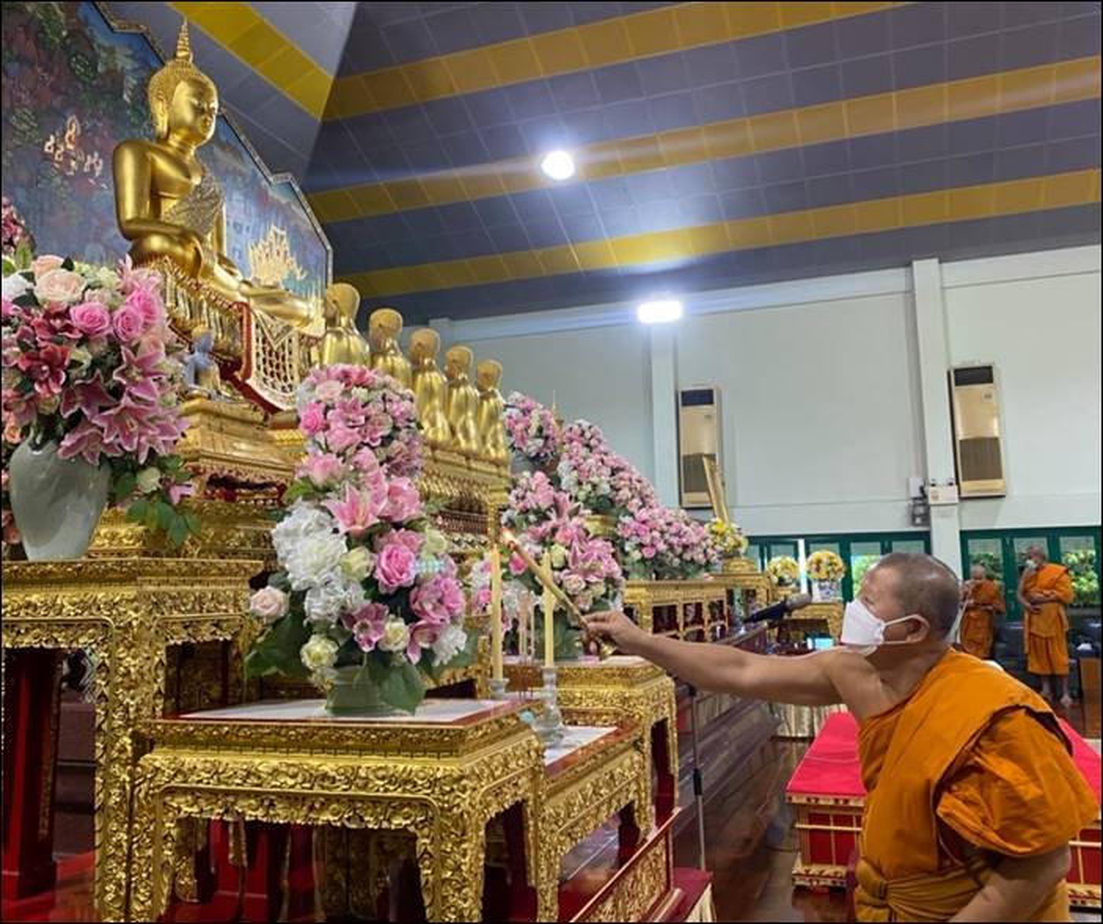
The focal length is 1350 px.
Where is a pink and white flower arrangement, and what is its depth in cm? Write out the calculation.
Position in the image: (360, 549)
Opposite edges: (351, 366), (392, 706)
Apparent span = sqrt((392 - 351)^2 + (706 - 366)^2) = 342 px
Actual span: about 78.1 cm
Distance from the camera = focal length * actual span / apparent span = 1350 * 78.1 / 342 = 308.3 cm
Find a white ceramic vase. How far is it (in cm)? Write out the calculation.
Position in the image: (55, 502)
Opposite edges: (43, 447), (68, 558)
Apparent span = sqrt((68 - 43)^2 + (558 - 447)^2) = 114 px
Actual span: about 26.2 cm
Distance from the camera = focal length * actual span / apparent span = 1350 * 26.2 / 114 = 310.3 cm
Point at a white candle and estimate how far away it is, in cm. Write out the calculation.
Position in the image: (495, 613)
Opposite edges: (495, 542), (495, 679)
Apparent span = 679 - 542 = 137 px
Actual span: about 32.8 cm
Distance from the camera = focal length * actual span / apparent span = 1350 * 32.8 / 137 = 323.2 cm
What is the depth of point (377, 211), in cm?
377.5
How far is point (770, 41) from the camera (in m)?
3.284
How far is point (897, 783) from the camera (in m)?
2.910
